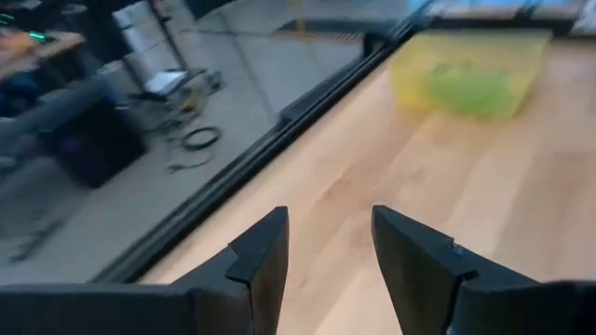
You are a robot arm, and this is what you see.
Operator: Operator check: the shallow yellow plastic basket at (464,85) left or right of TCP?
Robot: right
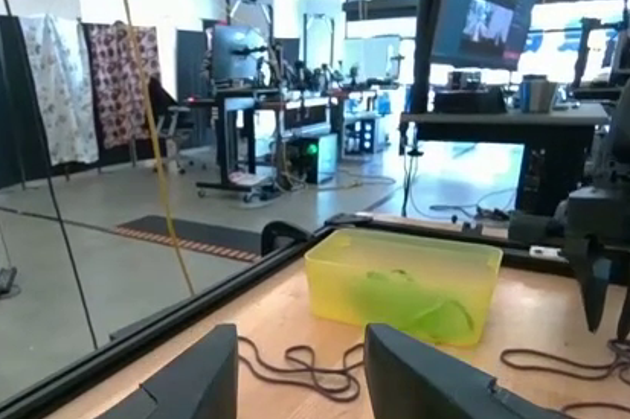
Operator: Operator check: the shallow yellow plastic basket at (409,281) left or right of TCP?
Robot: right
